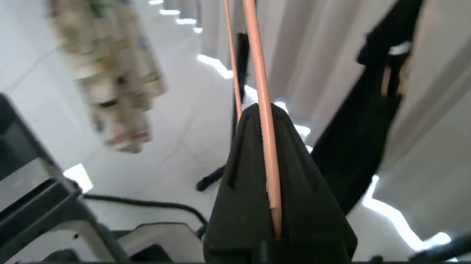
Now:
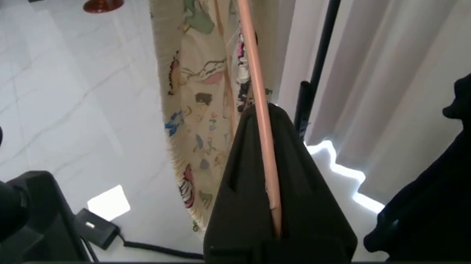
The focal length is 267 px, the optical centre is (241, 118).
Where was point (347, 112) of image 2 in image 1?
[291, 76]
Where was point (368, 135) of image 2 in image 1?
[309, 96]
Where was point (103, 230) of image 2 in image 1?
hidden
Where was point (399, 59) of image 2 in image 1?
[331, 24]
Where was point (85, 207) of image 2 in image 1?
hidden
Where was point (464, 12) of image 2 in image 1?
out of view
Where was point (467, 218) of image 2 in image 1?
[349, 127]
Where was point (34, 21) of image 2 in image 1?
out of view
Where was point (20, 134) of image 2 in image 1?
out of view
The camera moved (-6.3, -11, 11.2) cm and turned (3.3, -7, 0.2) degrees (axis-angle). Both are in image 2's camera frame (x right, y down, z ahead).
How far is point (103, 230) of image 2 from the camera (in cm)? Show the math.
In image 1: hidden, so can't triangulate
Depth by eye ≈ 109.2 cm
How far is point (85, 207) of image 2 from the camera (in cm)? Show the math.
In image 1: hidden, so can't triangulate
Depth by eye ≈ 120.0 cm
